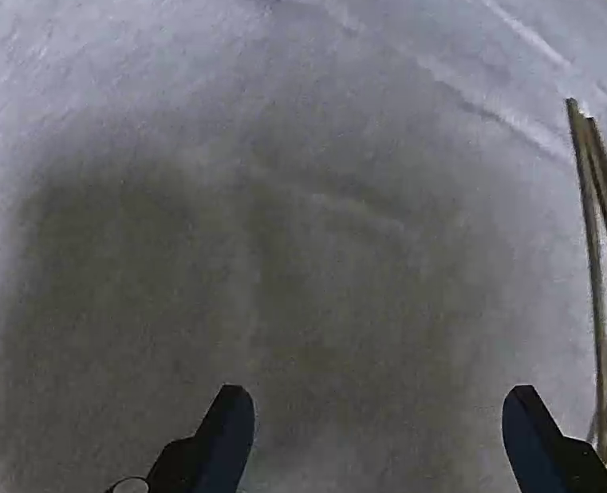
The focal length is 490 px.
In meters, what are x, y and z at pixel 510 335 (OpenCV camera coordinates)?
(0.090, 0.039, 0.200)

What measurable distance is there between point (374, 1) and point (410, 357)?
20.9cm

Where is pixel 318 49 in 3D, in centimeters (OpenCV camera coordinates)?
(0.5, -9.7, 22.9)

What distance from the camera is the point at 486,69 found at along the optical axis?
280 millimetres

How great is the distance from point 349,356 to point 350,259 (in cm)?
3.7

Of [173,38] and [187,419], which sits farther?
[173,38]

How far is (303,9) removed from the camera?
9.41 inches

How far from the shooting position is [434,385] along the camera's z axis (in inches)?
6.92

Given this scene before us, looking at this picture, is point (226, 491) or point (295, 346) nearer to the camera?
point (226, 491)

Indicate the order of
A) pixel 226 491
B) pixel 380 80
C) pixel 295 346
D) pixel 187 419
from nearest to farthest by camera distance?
pixel 226 491, pixel 187 419, pixel 295 346, pixel 380 80

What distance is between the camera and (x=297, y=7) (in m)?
0.237

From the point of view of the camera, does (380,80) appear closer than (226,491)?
No

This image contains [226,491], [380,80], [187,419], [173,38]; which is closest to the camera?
[226,491]

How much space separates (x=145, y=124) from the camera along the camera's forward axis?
177 millimetres

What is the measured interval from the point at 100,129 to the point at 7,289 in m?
0.068

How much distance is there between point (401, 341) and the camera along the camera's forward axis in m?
0.179

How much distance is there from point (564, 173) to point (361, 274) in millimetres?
169

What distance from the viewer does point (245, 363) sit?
0.155 m

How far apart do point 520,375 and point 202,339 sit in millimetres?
135

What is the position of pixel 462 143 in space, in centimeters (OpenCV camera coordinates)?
(8.0, -5.3, 23.9)

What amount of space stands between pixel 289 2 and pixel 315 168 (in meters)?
0.106

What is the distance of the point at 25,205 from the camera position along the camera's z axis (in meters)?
0.148

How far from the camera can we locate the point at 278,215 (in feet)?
0.597
